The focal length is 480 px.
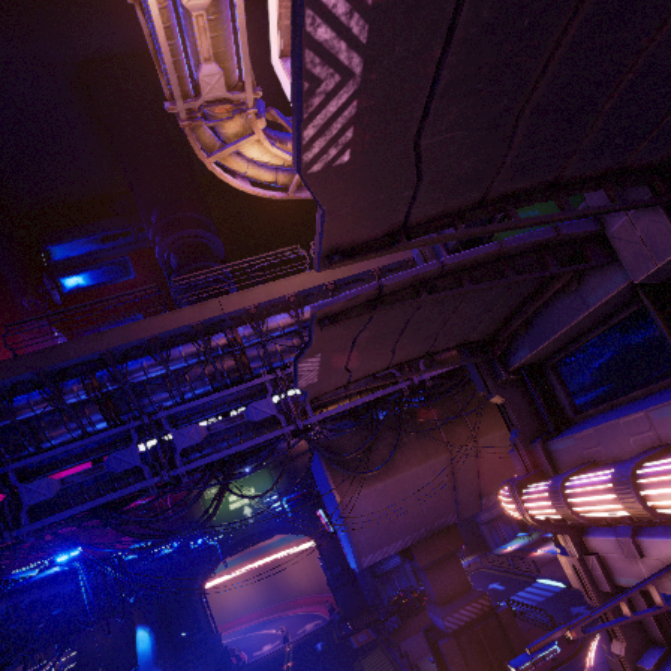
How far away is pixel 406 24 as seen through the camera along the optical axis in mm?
2603

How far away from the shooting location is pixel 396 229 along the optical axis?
451cm

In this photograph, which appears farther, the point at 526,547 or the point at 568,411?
the point at 526,547

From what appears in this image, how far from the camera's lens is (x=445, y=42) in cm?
284

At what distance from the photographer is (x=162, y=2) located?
1409 cm

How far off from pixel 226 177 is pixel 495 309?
47.7 feet

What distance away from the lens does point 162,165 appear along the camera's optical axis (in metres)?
66.7

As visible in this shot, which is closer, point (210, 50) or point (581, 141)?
point (581, 141)

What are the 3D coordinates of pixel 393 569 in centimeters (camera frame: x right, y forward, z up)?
(605, 4654, -2428)

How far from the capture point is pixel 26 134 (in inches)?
2669

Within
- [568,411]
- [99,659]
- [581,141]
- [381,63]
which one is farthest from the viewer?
[99,659]

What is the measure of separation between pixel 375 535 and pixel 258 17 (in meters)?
64.7

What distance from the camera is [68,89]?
64.5 metres

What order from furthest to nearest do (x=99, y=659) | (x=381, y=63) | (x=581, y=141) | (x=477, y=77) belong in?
1. (x=99, y=659)
2. (x=581, y=141)
3. (x=477, y=77)
4. (x=381, y=63)

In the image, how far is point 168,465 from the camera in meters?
17.7

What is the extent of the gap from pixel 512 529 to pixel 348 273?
42.2 metres

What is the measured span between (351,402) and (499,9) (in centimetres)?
1678

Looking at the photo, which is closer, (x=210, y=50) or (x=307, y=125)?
(x=307, y=125)

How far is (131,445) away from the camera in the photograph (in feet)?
58.3

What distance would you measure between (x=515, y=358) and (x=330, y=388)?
3.85 metres

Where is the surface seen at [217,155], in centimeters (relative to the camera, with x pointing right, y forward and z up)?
(-402, 1870, 629)

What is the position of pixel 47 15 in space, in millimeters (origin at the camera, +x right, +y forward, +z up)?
(-29445, 58716, 32782)

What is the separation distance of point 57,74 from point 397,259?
60494mm
